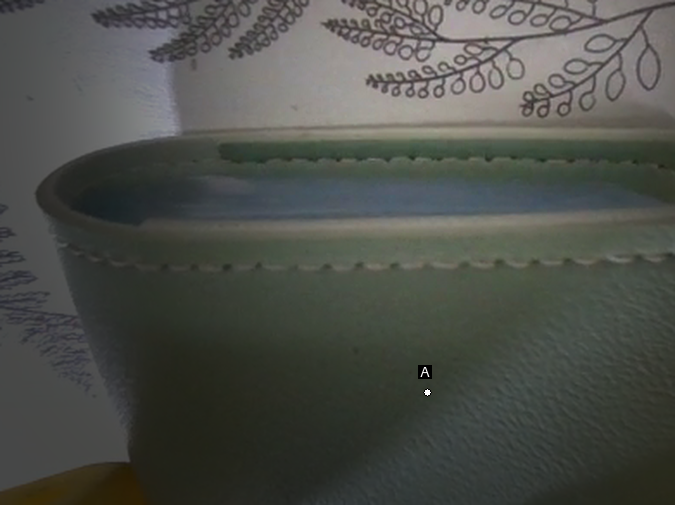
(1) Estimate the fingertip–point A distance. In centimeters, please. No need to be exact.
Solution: 3 centimeters
